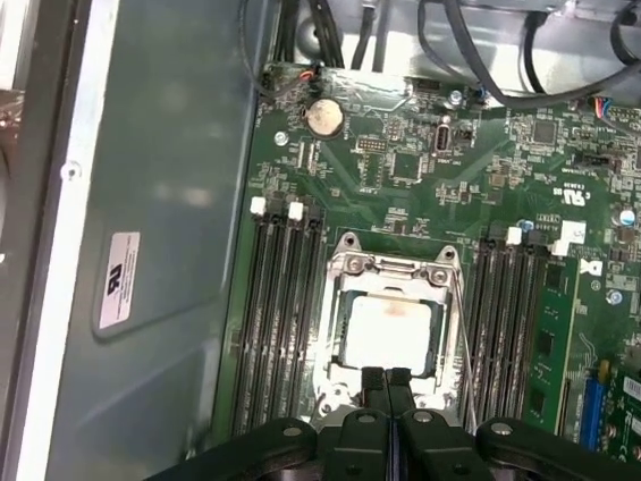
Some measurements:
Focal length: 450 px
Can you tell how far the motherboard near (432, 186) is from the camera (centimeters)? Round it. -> 25 cm
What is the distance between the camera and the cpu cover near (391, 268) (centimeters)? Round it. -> 24 cm
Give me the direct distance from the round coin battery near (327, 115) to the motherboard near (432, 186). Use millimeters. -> 71 mm
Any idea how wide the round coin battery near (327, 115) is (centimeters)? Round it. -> 2 cm
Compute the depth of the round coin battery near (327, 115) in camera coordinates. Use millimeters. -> 249 mm
